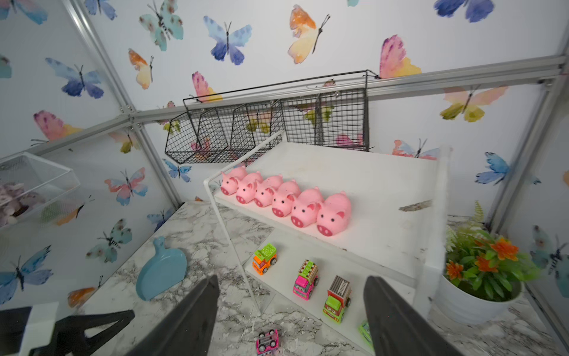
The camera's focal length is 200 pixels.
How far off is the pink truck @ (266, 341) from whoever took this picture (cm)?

43.4 centimeters

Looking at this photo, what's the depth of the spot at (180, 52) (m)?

0.602 meters

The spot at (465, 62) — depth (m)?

0.440 meters

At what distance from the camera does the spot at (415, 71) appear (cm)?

47.3 centimeters

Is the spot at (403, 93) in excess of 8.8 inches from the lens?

yes

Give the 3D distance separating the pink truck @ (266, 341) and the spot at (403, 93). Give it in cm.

62.7 centimeters

